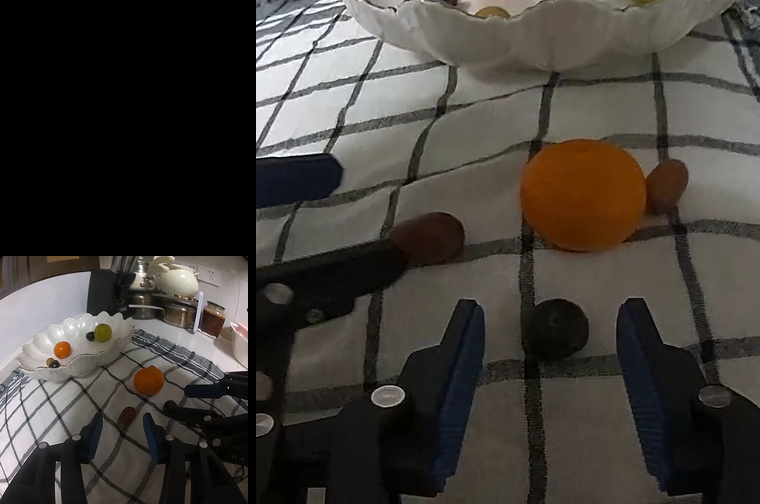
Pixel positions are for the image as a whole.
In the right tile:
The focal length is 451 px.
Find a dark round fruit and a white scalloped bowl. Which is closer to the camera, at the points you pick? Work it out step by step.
Dark round fruit: pixel (559, 330), depth ≈ 14.2 cm
White scalloped bowl: pixel (543, 56), depth ≈ 20.7 cm
Depths: 14.2 < 20.7
Answer: dark round fruit
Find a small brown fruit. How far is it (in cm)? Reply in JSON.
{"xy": [667, 184], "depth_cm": 18.0}
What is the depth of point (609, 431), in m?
0.128
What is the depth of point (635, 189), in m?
0.155
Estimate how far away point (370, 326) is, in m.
0.157
